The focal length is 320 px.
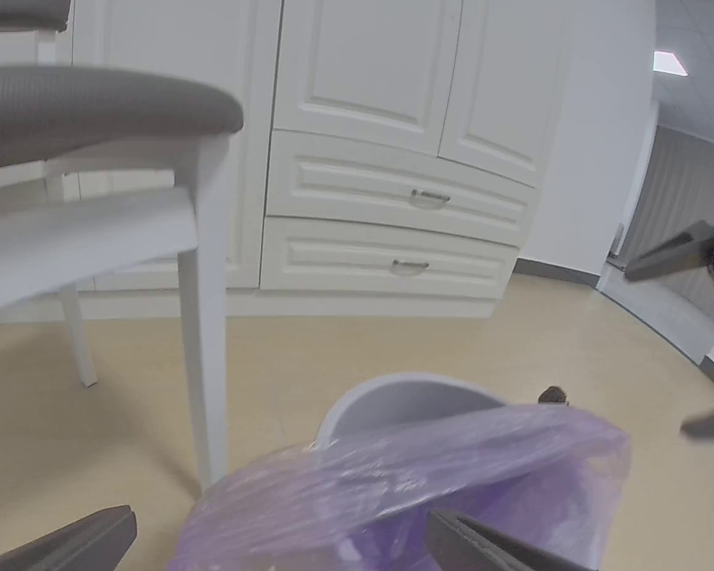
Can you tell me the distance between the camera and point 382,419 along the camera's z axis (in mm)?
292

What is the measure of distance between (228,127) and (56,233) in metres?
0.10

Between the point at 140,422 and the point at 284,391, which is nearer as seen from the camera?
the point at 140,422

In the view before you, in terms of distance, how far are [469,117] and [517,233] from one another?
1.256 feet

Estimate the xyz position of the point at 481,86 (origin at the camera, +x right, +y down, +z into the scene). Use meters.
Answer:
(0.324, -0.498, 0.763)

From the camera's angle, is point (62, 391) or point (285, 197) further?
point (285, 197)

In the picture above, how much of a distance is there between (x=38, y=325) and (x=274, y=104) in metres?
0.77

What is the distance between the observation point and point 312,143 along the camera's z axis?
0.67m

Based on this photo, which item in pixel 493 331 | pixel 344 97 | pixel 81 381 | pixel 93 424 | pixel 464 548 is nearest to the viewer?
pixel 464 548

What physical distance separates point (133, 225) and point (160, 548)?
1.214 ft

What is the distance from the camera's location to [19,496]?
0.699ft

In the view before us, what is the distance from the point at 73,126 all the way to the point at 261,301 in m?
0.73

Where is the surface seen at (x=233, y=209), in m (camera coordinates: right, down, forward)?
(-0.259, -0.173, 0.671)

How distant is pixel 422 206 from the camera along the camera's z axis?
832 millimetres

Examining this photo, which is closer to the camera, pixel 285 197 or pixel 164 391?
pixel 164 391

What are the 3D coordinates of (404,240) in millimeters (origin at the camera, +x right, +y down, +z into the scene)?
(122, -118, 859)

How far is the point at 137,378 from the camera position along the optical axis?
1.628ft

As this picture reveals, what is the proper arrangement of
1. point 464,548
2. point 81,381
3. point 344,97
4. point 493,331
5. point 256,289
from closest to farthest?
point 464,548 → point 81,381 → point 344,97 → point 256,289 → point 493,331

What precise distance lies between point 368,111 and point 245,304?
21.10 inches

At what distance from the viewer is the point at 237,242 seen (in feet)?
2.31

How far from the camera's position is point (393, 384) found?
285mm

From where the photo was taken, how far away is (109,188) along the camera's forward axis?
0.54 metres

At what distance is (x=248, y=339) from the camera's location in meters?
0.70
